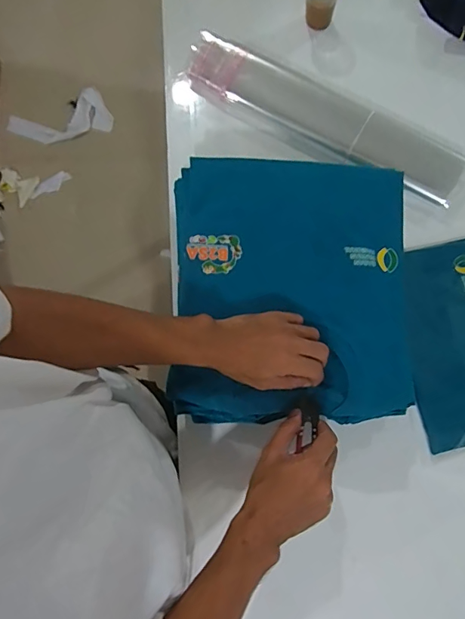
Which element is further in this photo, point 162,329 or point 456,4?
point 456,4

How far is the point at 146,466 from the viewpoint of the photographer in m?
0.421

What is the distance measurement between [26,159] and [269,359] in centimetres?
165.0

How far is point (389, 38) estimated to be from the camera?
0.702m

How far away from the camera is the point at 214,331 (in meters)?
0.482

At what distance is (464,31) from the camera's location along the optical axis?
68.6cm

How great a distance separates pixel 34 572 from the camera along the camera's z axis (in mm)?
281

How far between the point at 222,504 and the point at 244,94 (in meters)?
0.597

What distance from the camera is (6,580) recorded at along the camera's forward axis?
0.862ft

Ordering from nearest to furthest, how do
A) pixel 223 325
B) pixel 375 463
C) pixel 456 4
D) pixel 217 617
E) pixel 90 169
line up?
1. pixel 217 617
2. pixel 223 325
3. pixel 375 463
4. pixel 456 4
5. pixel 90 169

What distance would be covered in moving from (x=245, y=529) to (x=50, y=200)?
5.271 feet

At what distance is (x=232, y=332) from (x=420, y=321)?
0.283 m

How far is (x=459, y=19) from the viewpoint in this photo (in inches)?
26.98

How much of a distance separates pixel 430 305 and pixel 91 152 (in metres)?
1.516

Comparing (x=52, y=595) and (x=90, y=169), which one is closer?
(x=52, y=595)

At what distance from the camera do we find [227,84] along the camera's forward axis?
0.670m

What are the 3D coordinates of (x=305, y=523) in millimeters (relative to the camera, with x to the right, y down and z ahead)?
(78, 227, 448)

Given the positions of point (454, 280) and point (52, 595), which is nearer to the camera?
point (52, 595)

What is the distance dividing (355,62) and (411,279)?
15.01 inches

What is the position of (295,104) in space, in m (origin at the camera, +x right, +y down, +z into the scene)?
(0.098, -0.313, 0.658)

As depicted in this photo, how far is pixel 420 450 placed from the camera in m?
0.557

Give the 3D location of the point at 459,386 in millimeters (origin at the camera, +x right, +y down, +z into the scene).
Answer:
(312, 106, 569)

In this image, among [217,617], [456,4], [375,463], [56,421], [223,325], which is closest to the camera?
[56,421]
